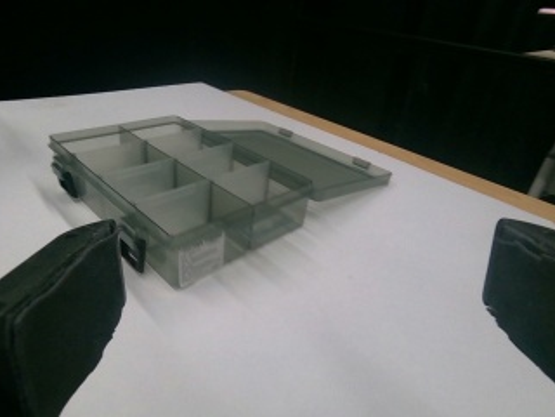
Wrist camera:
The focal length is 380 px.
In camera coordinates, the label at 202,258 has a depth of 23.5 cm.
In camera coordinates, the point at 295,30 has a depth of 153.3 cm.
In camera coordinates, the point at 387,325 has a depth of 23.0 cm.
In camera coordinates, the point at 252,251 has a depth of 27.9 cm.
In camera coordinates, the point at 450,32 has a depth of 142.3 cm.
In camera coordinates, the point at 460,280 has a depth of 27.7 cm.
